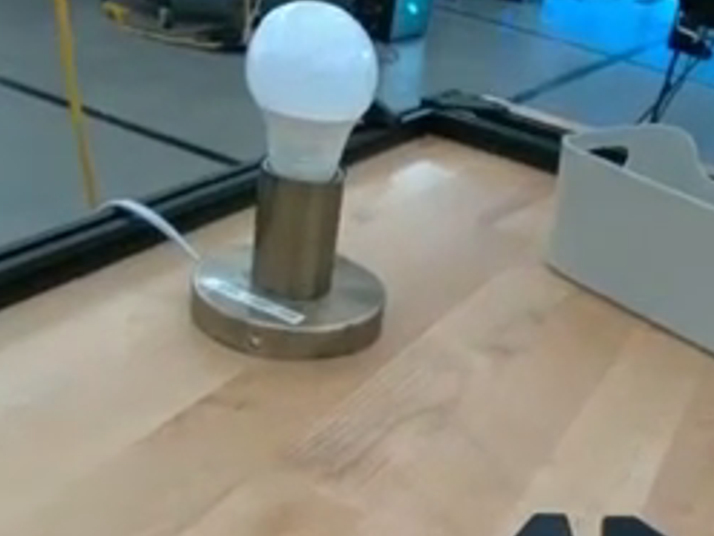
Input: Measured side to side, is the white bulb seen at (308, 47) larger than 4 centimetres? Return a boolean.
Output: true
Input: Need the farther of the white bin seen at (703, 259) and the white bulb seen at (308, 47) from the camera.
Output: Farther: the white bin
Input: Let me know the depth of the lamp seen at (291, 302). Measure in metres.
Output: Depth: 0.456 metres.
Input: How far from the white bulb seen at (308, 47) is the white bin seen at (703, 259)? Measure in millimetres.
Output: Best guess: 244 millimetres.
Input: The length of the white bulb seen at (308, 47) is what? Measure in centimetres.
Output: It measures roughly 7.7 centimetres.
